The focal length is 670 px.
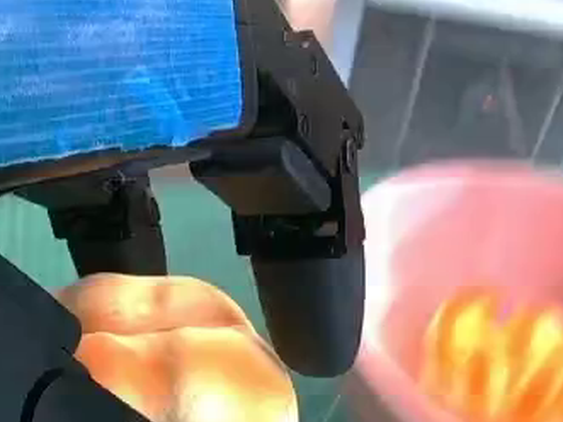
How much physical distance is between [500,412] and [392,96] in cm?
106.9

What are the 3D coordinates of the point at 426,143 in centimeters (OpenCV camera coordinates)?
(28.8, -13.3, 136.1)

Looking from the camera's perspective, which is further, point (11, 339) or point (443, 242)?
point (443, 242)

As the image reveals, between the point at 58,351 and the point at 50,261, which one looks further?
the point at 50,261

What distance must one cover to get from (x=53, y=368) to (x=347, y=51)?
46.42 inches

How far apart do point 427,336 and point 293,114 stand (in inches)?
9.03

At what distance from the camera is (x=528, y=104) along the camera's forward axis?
1276 millimetres

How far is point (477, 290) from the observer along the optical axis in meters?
0.34

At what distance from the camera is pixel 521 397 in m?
0.29

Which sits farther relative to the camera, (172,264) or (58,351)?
(172,264)

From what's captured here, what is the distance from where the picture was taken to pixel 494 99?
128.3 centimetres

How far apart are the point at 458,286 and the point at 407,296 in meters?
0.03

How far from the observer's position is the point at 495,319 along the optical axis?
1.051ft

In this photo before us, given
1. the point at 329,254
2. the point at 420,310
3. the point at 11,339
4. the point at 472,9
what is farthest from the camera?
the point at 472,9

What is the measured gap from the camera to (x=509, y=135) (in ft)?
4.32

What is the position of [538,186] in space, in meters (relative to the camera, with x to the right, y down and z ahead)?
(0.129, -0.012, 0.345)

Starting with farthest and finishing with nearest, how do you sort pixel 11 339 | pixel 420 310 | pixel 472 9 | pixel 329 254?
pixel 472 9 → pixel 420 310 → pixel 329 254 → pixel 11 339

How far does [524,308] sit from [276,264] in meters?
0.23

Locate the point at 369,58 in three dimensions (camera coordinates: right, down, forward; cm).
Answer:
(16.3, -28.2, 126.1)

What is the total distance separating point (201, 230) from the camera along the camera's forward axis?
1.401 ft

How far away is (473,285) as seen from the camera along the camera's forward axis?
0.35 m

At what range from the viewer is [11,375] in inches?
3.30

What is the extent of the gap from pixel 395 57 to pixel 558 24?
0.28 metres
